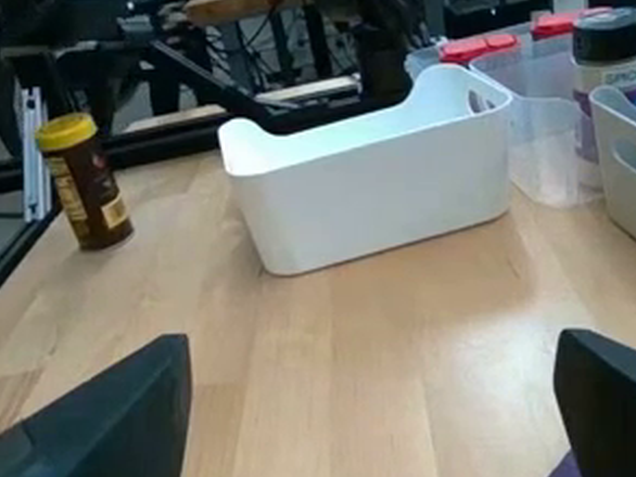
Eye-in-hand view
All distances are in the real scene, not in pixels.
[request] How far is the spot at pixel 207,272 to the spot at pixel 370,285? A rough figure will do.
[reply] 14 centimetres
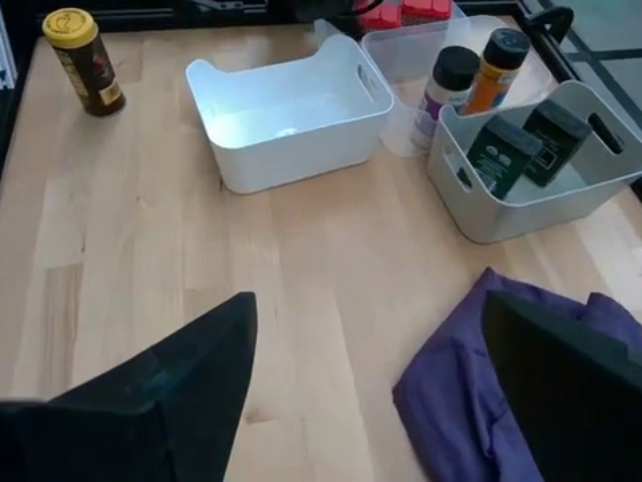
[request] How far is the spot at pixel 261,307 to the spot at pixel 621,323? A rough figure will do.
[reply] 33 centimetres
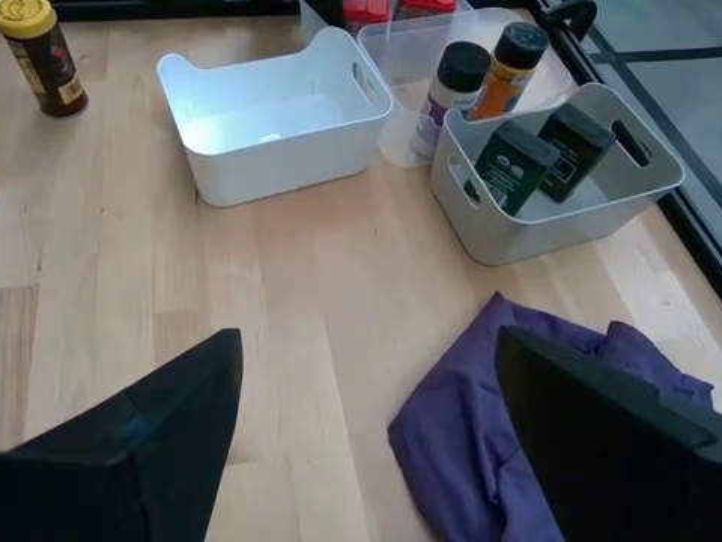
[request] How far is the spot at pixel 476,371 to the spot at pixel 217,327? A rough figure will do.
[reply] 21 centimetres
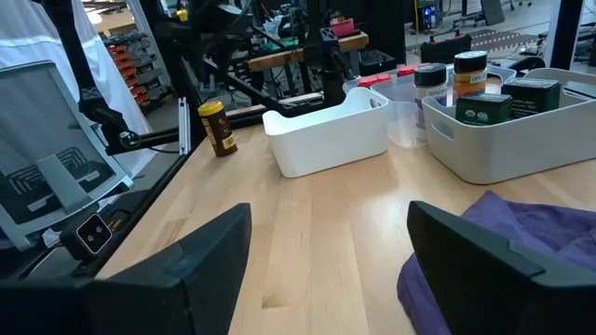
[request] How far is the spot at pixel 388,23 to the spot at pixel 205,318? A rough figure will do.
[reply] 299 centimetres
